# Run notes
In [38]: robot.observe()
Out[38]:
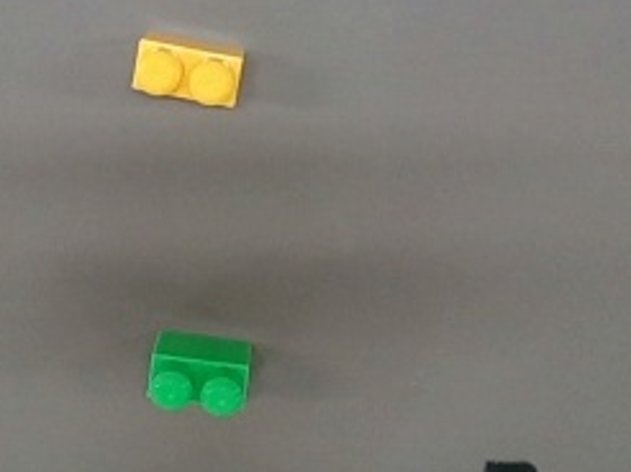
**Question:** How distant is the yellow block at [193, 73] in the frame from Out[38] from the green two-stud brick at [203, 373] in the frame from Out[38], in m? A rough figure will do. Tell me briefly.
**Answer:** Straight line: 0.19 metres.

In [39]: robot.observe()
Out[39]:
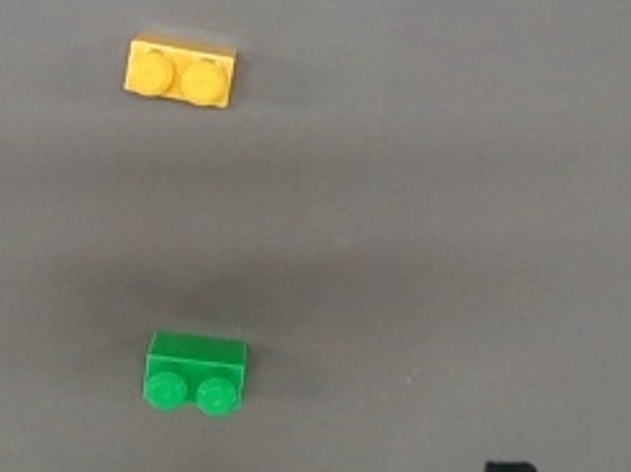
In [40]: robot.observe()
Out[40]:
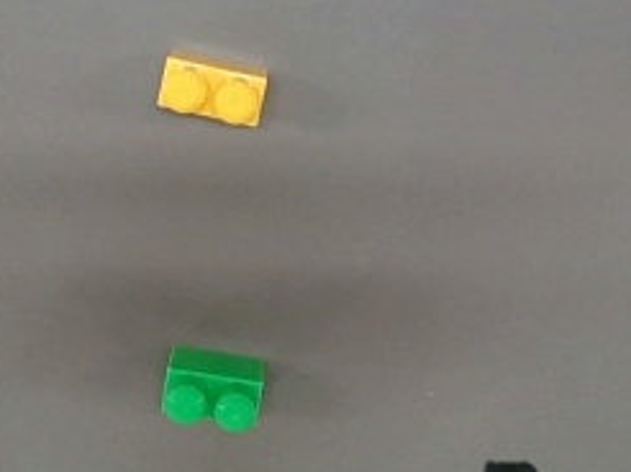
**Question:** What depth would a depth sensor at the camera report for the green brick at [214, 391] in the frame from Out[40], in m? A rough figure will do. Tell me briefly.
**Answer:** It's roughly 0.63 metres from the lens.

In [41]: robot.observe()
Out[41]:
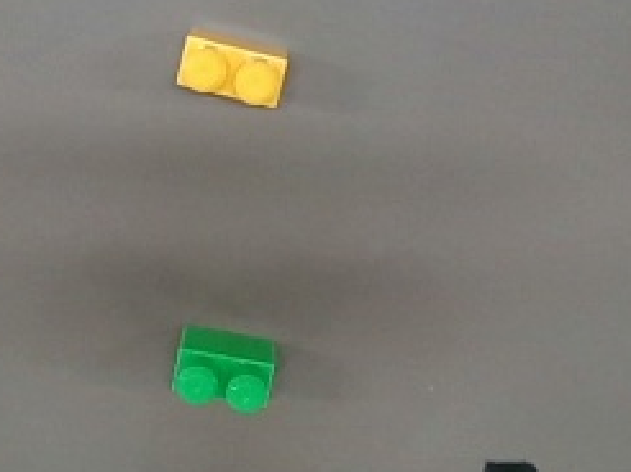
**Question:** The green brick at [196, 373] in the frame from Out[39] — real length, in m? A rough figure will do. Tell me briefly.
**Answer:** Looks like 0.06 metres.

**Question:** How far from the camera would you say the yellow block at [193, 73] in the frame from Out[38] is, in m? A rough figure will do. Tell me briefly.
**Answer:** Roughly 0.59 metres from the viewpoint.

